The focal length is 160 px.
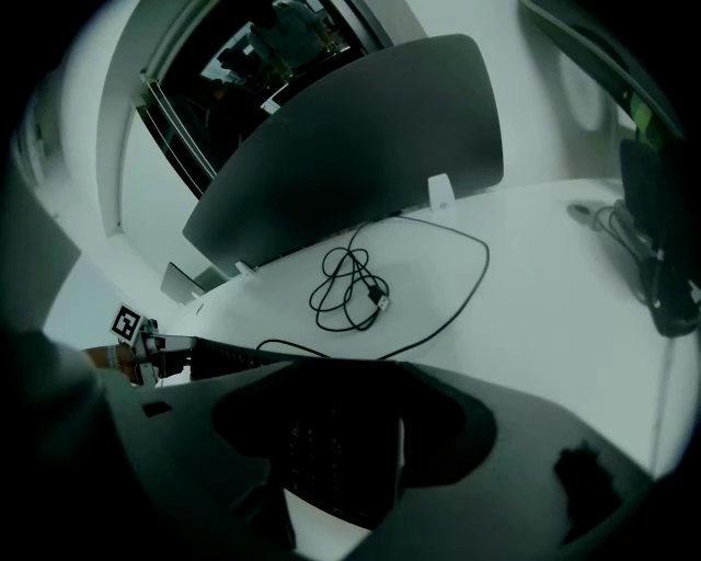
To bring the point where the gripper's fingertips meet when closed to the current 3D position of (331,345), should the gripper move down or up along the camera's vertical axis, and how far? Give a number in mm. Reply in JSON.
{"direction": "down", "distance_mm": 24}

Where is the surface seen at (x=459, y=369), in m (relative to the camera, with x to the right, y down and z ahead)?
(0.088, 0.074, 0.113)

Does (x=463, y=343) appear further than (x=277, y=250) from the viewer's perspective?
No

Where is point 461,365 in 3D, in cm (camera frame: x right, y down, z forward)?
(9.0, 7.1, 11.4)

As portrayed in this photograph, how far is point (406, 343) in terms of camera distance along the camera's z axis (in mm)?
149

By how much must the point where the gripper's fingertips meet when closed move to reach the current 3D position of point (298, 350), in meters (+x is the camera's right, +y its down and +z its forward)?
(-0.065, 0.039, 0.095)

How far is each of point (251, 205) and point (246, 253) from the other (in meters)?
0.173

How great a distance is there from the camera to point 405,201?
10.46 inches

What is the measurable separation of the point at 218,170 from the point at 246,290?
1.654 ft

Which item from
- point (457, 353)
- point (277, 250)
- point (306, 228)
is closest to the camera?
point (457, 353)

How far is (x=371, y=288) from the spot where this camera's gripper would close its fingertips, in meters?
0.088

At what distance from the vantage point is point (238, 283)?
0.503 metres

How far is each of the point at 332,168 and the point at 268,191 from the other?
5.35 inches

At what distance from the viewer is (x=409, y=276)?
0.200 m

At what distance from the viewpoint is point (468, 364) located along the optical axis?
0.368 feet

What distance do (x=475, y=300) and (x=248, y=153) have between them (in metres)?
0.400

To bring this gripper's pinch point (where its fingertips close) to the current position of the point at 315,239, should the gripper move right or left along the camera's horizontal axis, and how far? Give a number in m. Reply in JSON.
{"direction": "left", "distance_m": 0.078}

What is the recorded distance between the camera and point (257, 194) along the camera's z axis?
0.929 ft

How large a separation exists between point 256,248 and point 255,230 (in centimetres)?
6.3

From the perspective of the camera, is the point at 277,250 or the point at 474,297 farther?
the point at 277,250

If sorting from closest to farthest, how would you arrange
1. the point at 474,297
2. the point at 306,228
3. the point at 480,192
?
the point at 474,297 → the point at 480,192 → the point at 306,228

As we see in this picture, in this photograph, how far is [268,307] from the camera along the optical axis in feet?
0.994

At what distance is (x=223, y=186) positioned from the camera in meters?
0.268

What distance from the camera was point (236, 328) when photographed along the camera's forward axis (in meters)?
0.317

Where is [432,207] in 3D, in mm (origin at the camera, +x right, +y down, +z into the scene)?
(137, -127, 257)

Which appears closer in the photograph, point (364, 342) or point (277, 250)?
point (364, 342)

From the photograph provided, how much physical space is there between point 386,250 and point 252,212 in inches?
11.84
